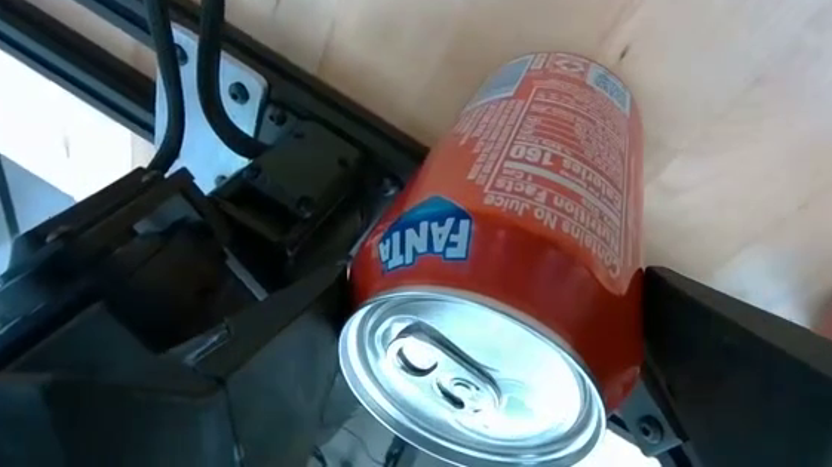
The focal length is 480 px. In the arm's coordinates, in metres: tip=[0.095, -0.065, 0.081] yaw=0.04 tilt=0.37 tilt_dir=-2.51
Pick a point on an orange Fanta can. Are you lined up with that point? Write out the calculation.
Orange Fanta can: at (527, 275)
Spot straight below the gripper: (479, 288)
Offset right in the picture ≈ 0.011 m
Offset up in the picture ≈ 0.020 m
Picture right, in the arm's axes = (cos(yaw), sin(yaw)) = (cos(0.04), sin(0.04)) = (0.999, 0.040)
Picture up, in the arm's axes = (-sin(yaw), cos(yaw)) = (-0.040, 0.999)
Move = offset right × picture right + offset up × picture up = 0.011 × (0.999, 0.040) + 0.020 × (-0.040, 0.999) = (0.010, 0.020) m
New position = tip + move = (0.095, -0.065) + (0.010, 0.020) = (0.105, -0.045) m
Length of the move = √(0.010² + 0.020²) = 0.022 m
Lined up (within 0.02 m)? 0.022 ≥ 0.02, so no
